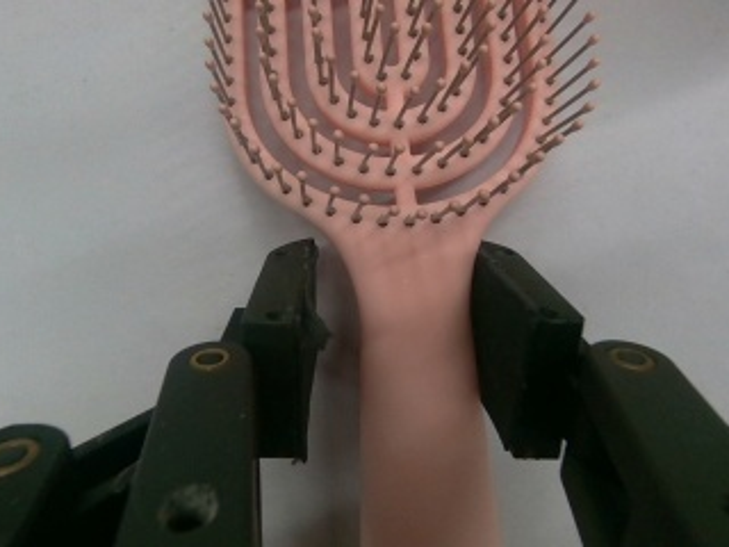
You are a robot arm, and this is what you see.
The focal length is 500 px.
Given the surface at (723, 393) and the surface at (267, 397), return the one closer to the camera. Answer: the surface at (267, 397)
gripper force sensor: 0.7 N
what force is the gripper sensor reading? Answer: the gripper force sensor reads 0.7 N.
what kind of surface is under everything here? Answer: a plain, whitish surface
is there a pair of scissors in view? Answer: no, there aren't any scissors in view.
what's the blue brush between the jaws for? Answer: it's pink, not blue, and it's for brushing hair
